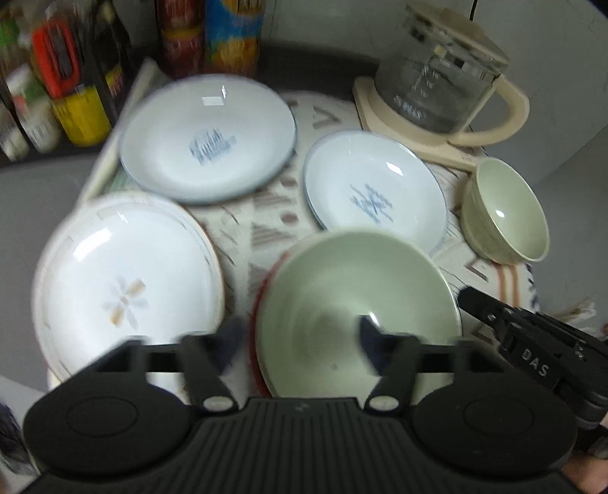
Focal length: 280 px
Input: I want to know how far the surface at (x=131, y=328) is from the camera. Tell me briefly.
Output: Looks like 22.0 cm.
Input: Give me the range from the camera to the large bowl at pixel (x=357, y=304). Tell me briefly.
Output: Looks like 21.5 cm.
